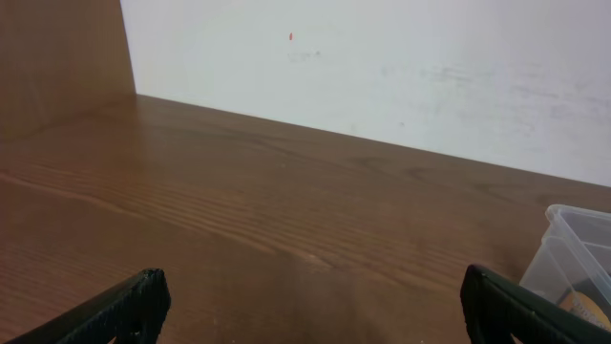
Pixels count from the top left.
- required lateral move for the container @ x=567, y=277: Right.
- the container camera depth: 235 mm.
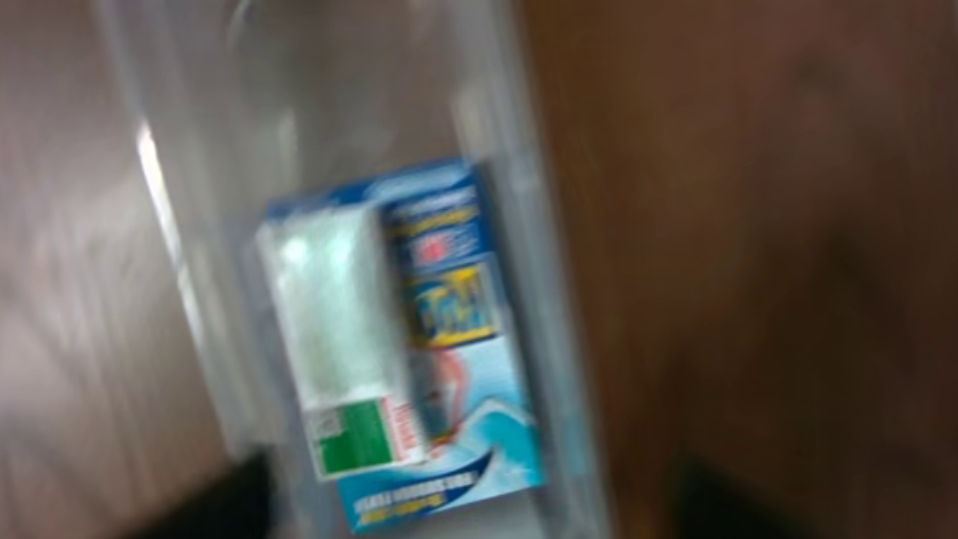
- required lateral move for the container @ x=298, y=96: Left.
- the container camera depth: 283 mm.
